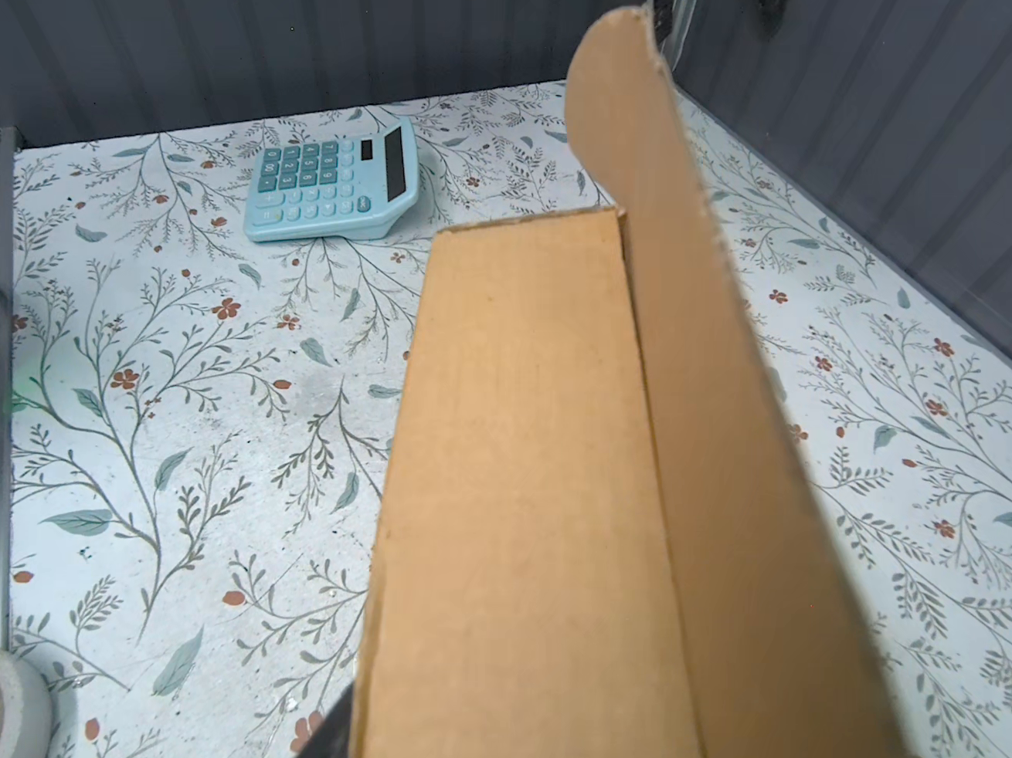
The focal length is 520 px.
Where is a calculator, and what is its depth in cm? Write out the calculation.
Location: (337, 186)
Edges: (245, 211), (417, 171)
Apparent span = √((417 - 245)² + (211 - 171)²) = 177 px
True span ≈ 14.5 cm
Distance from the camera = focal length · true span / apparent span = 520 · 14.5 / 177 = 42.6 cm
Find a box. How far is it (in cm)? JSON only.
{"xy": [558, 591], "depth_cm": 7.4}
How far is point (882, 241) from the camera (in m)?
0.560
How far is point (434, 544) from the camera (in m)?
0.080
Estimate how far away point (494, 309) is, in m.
0.110
